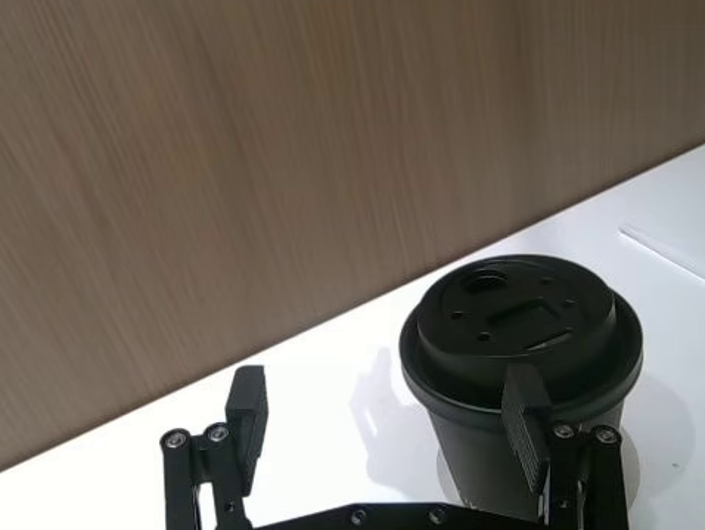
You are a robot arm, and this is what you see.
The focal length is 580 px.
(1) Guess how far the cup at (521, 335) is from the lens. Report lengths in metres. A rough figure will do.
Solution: Close to 0.20 metres.
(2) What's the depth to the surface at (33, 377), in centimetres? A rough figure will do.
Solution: 35 centimetres or so.
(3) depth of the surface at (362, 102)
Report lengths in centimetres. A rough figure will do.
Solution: Looks like 38 centimetres.
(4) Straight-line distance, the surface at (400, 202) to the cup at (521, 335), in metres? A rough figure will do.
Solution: I get 0.24 metres.
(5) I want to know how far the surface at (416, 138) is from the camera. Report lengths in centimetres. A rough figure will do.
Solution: I'd estimate 41 centimetres.
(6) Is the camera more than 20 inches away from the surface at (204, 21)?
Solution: No.
